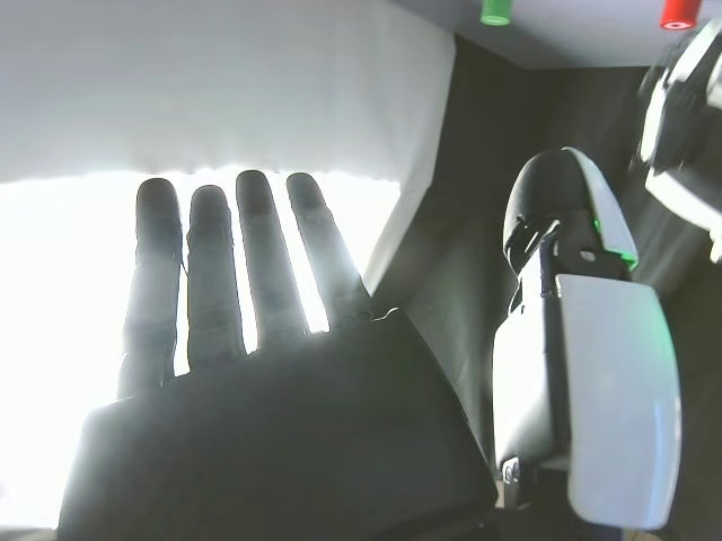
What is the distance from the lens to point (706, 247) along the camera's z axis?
77.1 centimetres
